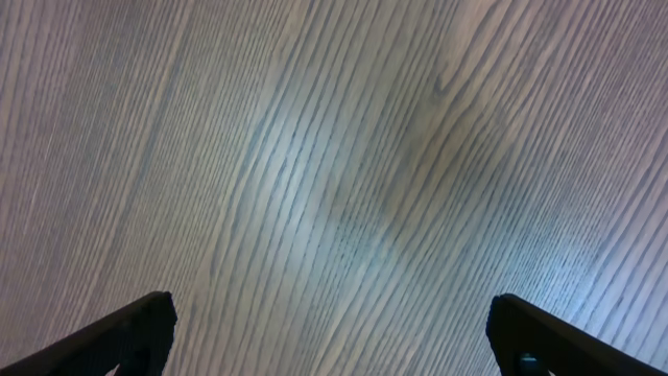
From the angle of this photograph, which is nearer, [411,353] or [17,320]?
[411,353]

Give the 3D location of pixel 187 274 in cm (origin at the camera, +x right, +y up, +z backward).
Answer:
(-12.6, -7.7, -29.5)

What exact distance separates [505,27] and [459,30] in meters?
0.033

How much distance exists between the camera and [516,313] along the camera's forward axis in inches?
3.22

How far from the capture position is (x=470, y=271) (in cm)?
26.8

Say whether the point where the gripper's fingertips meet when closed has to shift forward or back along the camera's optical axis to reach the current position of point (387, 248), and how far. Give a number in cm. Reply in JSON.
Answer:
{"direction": "forward", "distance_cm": 17.9}

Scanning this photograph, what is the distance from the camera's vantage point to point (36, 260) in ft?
1.019

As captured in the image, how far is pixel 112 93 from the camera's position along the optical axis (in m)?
0.289

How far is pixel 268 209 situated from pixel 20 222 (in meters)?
0.237

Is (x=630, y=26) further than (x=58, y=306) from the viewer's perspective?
No

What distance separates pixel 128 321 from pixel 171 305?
19 millimetres

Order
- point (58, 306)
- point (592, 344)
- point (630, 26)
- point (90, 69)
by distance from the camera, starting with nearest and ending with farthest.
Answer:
1. point (592, 344)
2. point (630, 26)
3. point (90, 69)
4. point (58, 306)

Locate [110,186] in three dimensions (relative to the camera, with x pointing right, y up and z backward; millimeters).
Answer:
(-195, 0, -296)

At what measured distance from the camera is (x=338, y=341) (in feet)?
0.936

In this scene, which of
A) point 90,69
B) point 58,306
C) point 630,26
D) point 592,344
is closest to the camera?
point 592,344

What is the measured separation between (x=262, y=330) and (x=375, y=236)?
0.128m

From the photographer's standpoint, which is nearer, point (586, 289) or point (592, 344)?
point (592, 344)

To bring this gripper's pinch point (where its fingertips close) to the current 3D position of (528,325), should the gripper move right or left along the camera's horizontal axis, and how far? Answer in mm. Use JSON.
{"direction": "right", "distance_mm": 45}

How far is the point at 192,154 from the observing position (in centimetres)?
28.5

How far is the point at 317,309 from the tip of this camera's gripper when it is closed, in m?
0.202

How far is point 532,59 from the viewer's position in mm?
250

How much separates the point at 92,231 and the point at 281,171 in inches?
7.21

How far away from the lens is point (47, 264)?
0.310 meters

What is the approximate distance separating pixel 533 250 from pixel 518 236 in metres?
0.016

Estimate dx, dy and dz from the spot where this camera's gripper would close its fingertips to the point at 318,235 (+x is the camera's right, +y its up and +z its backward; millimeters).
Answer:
(-10, -5, -185)

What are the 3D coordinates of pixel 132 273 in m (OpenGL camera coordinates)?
(-0.178, -0.077, -0.301)

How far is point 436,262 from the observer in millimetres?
271
